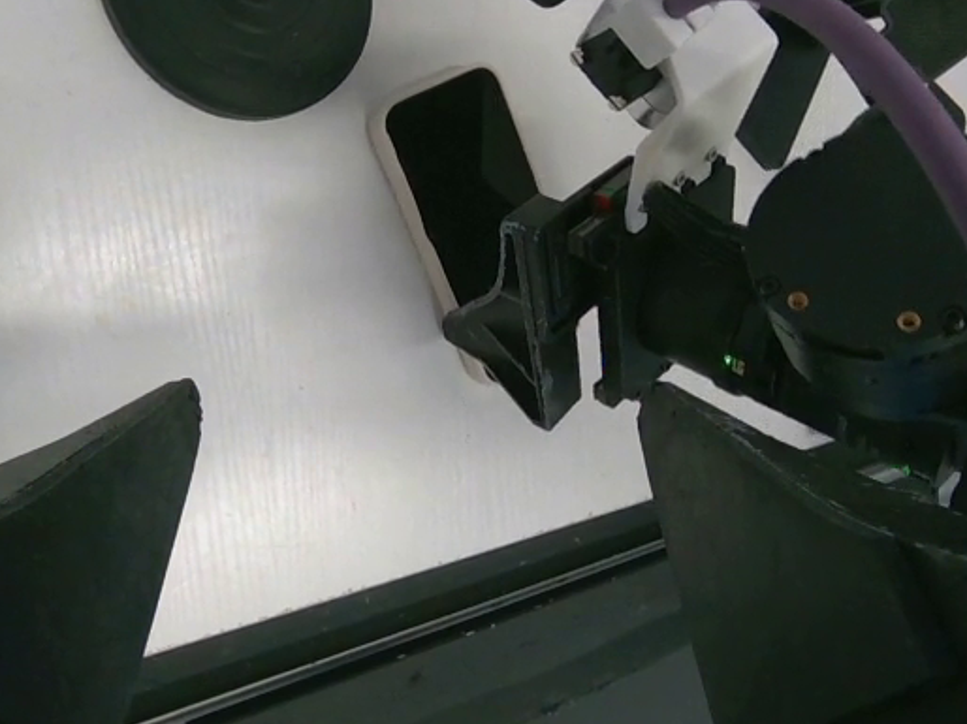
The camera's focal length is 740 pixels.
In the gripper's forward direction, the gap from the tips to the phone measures 200 mm.
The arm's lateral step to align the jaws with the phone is 10 mm to the right.
